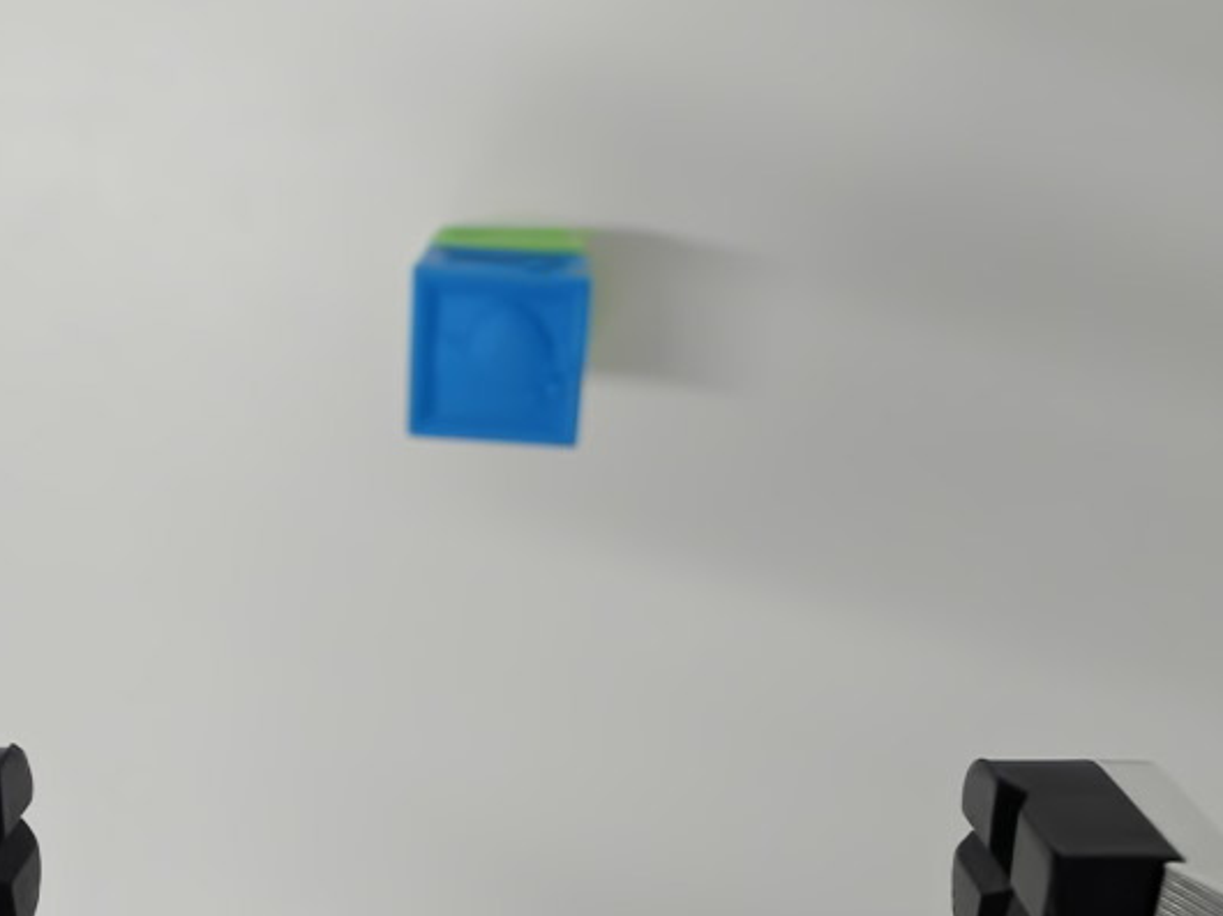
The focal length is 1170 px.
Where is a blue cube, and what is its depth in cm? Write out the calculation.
Pixel: (499, 324)
Endpoints: (413, 340), (584, 349)
Span in the image = sqrt((584 - 413)^2 + (349 - 340)^2) = 171 px
Real span: about 5.2 cm
Distance = focal length * real span / span in the image = 1170 * 5.2 / 171 = 35.6 cm
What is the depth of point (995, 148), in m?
0.440
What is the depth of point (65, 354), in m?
0.464
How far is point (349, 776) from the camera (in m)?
0.515
